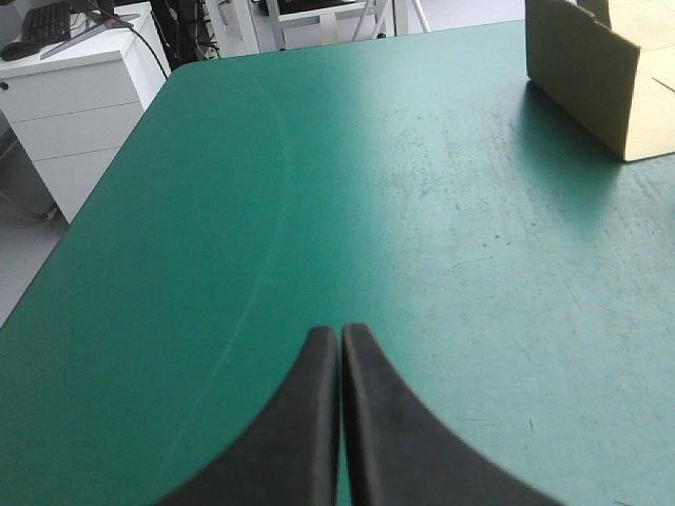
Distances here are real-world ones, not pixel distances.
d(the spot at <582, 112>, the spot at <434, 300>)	25.9 centimetres
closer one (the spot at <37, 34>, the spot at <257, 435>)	The spot at <257, 435>
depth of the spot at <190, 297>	38.9 centimetres
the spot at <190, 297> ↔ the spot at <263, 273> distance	5.6 centimetres
